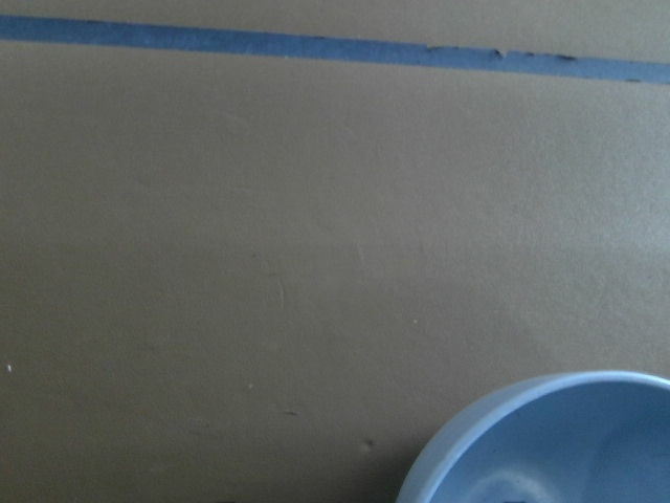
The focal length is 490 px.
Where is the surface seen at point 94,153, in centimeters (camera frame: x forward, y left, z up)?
(18.1, 9.0, 3.8)

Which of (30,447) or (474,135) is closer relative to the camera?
(30,447)

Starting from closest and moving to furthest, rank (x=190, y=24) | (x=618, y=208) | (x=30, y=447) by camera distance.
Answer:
1. (x=30, y=447)
2. (x=190, y=24)
3. (x=618, y=208)

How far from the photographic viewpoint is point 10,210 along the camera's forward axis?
0.575ft

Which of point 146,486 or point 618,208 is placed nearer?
point 146,486

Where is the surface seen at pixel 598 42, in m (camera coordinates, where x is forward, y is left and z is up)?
(0.217, -0.118, 0.095)

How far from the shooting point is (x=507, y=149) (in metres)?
0.21

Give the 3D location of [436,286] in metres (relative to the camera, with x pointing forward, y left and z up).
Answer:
(0.196, -0.040, -0.013)

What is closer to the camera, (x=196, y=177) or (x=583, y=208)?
(x=196, y=177)

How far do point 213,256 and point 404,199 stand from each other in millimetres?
79

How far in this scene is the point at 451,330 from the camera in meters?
0.20

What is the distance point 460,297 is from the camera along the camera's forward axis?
0.20 metres

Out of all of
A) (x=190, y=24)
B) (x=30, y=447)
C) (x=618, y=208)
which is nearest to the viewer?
(x=30, y=447)

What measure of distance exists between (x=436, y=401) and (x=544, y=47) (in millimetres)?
159

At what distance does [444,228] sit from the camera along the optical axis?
0.20 meters

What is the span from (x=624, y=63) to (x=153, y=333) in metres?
0.23

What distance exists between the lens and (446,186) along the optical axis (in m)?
0.20

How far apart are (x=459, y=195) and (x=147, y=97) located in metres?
0.13

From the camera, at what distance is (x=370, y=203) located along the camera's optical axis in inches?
7.69

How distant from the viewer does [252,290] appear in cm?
18.6

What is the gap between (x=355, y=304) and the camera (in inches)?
7.51

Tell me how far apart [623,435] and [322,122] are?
167 millimetres

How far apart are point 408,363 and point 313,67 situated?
0.407ft
